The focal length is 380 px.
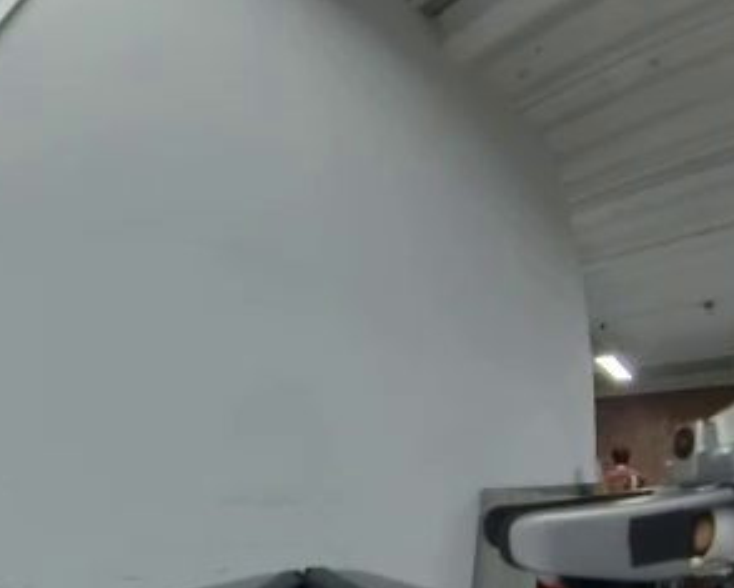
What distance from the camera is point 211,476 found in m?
0.365

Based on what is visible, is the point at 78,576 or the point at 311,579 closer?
the point at 311,579

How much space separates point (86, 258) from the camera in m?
0.348

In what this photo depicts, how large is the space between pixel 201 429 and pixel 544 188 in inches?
65.95

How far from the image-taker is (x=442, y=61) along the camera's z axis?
1.262m

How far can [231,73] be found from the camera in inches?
23.03

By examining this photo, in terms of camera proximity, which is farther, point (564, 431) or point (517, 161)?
point (517, 161)

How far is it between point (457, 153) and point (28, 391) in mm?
1089

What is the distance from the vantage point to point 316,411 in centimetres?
49.6

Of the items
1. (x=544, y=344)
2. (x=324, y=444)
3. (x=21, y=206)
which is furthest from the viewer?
(x=544, y=344)

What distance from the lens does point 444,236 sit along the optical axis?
872 mm

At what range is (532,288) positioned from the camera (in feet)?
3.873

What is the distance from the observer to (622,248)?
2588 millimetres

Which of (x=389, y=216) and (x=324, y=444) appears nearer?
(x=324, y=444)

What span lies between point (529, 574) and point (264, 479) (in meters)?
0.560

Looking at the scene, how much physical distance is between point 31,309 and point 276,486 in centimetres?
35.4

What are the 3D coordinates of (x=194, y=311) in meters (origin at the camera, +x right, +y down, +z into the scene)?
(-0.203, 0.015, 0.418)

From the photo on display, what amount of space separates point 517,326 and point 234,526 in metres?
0.894

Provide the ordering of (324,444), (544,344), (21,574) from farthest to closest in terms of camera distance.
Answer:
(544,344) > (324,444) > (21,574)

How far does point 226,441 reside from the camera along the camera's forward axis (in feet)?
1.287

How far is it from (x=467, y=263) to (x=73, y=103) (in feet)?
2.659

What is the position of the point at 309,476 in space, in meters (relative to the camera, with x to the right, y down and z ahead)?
(-0.072, 0.242, 0.456)

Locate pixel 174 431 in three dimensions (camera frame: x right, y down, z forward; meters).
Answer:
(-0.209, 0.145, 0.354)
